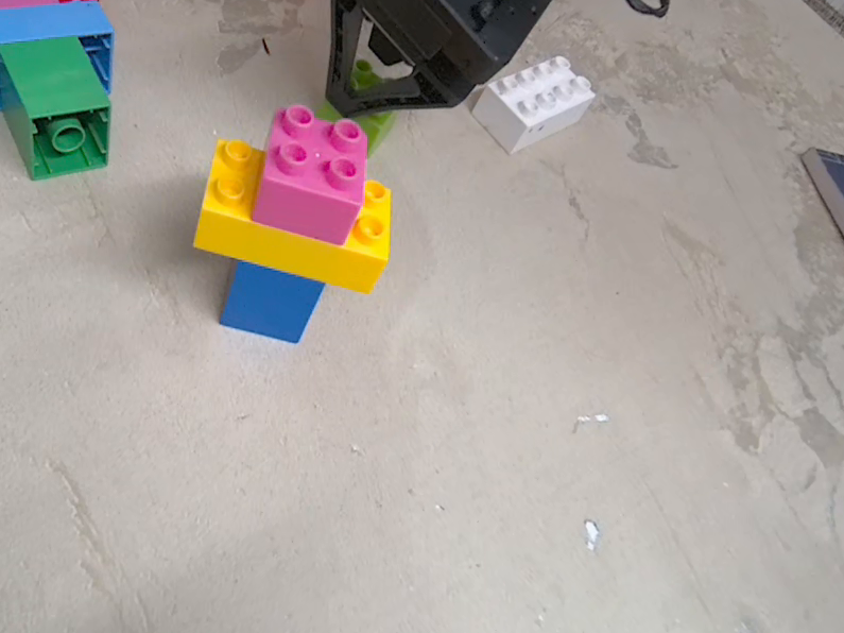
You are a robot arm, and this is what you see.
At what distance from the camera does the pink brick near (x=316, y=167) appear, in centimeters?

around 21.6 cm

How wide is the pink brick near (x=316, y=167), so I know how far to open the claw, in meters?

around 0.029 m

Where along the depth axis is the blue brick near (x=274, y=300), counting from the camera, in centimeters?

around 25.4 cm

